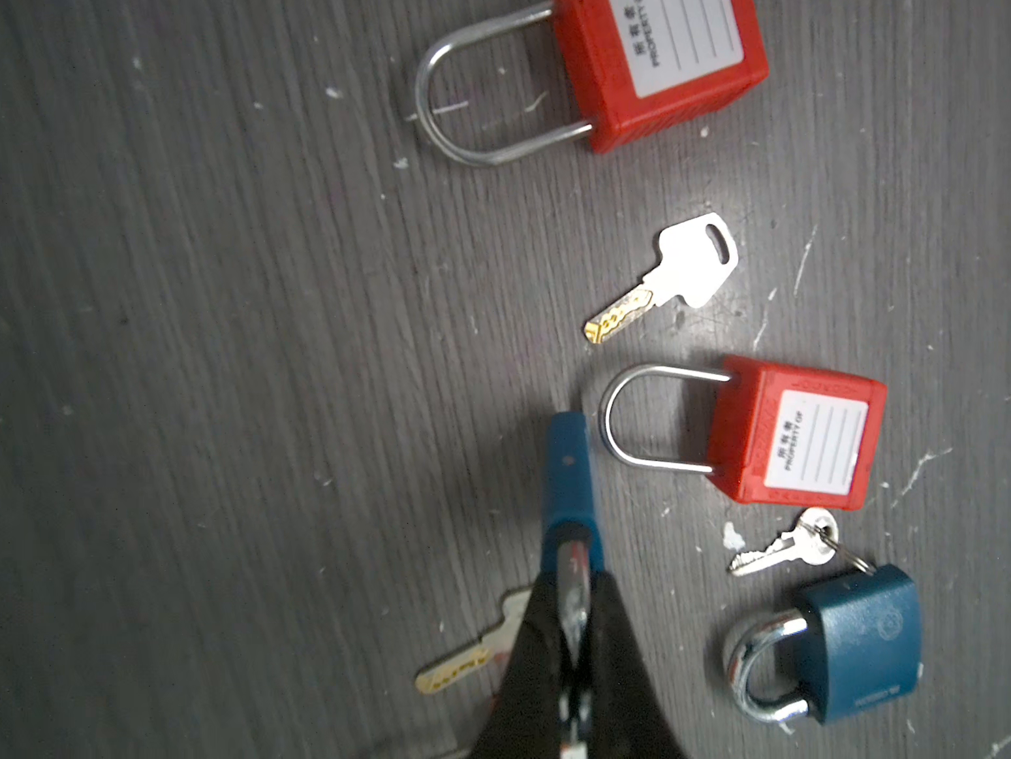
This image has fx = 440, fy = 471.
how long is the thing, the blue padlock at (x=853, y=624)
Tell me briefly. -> 7.0 cm or so.
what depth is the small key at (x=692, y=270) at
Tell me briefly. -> The camera is 13.4 cm from the small key at (x=692, y=270).
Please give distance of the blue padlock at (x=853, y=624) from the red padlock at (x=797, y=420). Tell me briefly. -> Roughly 7.6 cm.
